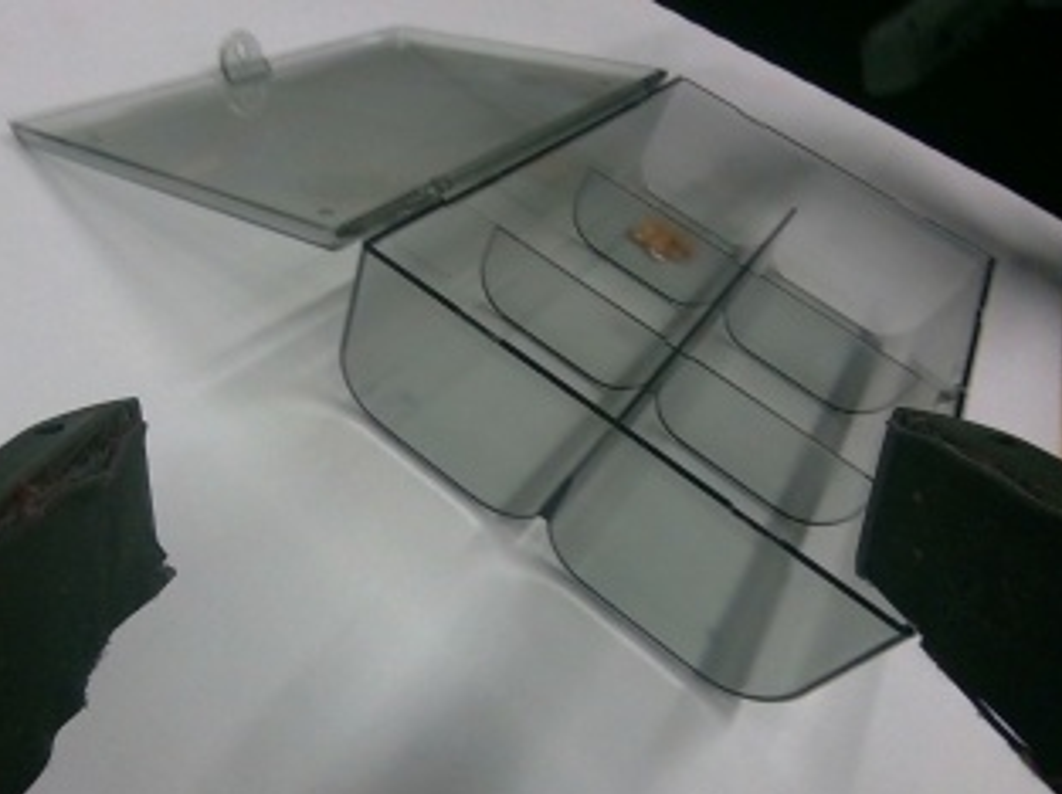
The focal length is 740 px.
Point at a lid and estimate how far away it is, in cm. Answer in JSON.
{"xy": [324, 140], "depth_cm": 25.6}
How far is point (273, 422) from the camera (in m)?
0.17
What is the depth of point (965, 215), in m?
0.38
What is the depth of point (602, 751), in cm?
14.1
